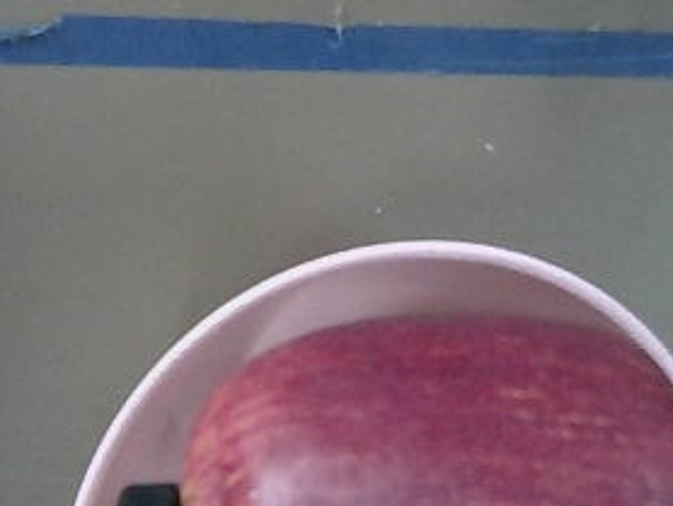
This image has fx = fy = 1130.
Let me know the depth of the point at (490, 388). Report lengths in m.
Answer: Approximately 0.143 m.
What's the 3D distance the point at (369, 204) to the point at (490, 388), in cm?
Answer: Approximately 10.2 cm.
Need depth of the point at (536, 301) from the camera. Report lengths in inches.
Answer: Approximately 9.4 in.
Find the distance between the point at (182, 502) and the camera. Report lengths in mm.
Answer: Approximately 148 mm.
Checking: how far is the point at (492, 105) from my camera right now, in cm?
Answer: Approximately 24.3 cm.
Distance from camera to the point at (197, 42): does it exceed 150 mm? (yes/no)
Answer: Yes.
